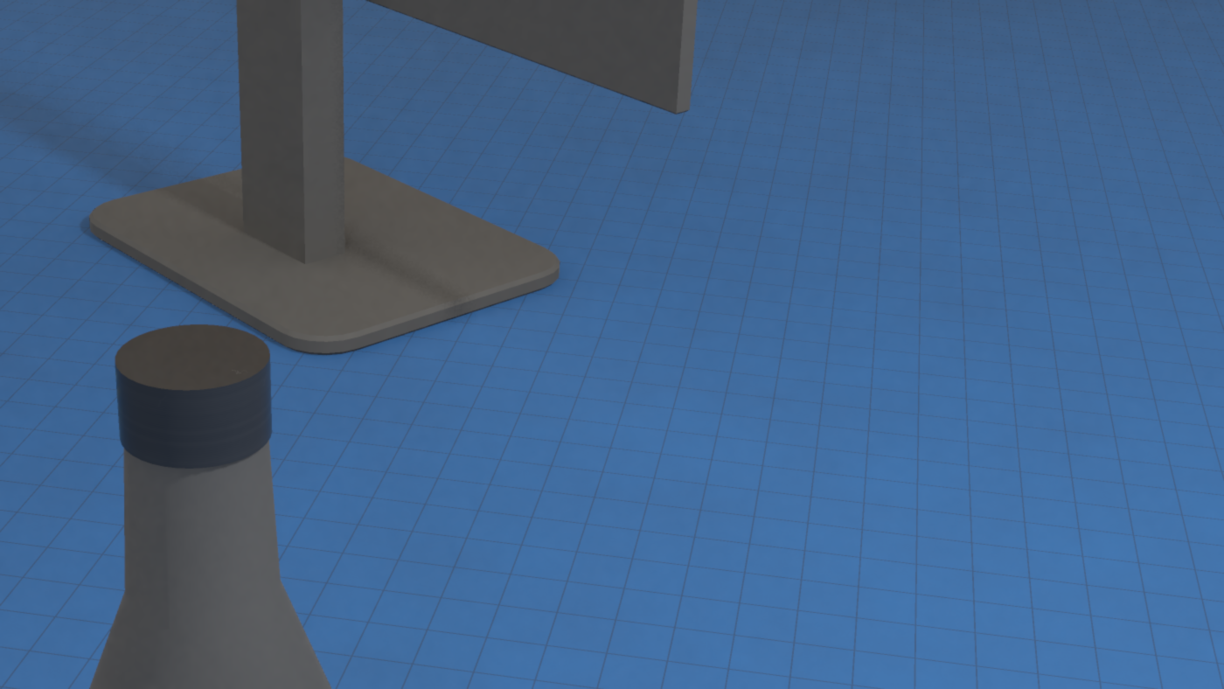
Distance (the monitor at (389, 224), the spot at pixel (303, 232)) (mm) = 73
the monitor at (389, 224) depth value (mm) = 1038
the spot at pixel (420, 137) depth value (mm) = 1197
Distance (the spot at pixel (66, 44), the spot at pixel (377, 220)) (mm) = 412
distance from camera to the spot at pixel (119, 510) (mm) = 773
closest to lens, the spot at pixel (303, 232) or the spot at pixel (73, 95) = spot at pixel (303, 232)
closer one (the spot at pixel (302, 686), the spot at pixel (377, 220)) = spot at pixel (302, 686)
